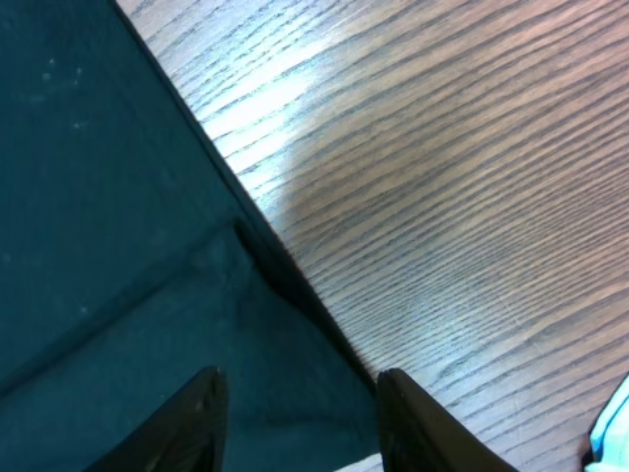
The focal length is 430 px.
| measured fingertip distance to the dark fabric @ x=75, y=275 | 16.0 centimeters. |
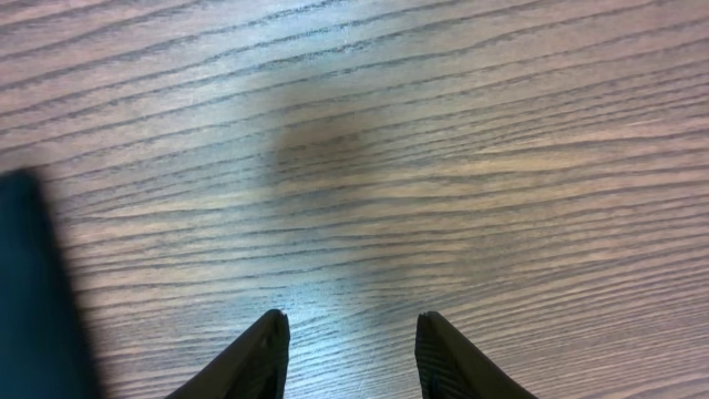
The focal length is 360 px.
| measured fingertip distance to the dark fabric @ x=48, y=371 | 18.3 centimeters. |
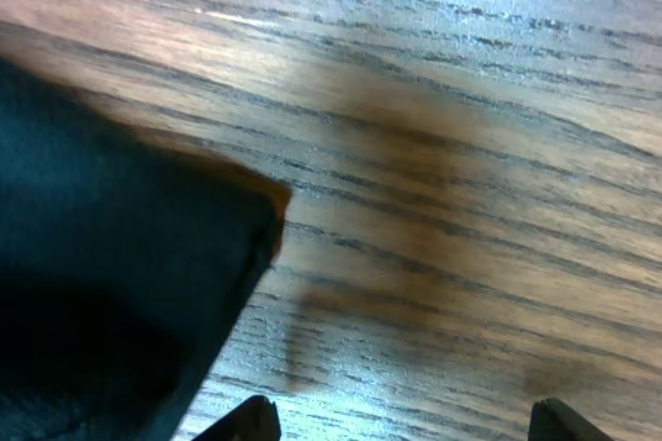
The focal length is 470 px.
| measured fingertip distance to the dark fabric @ x=107, y=246 | 6.9 centimeters. |
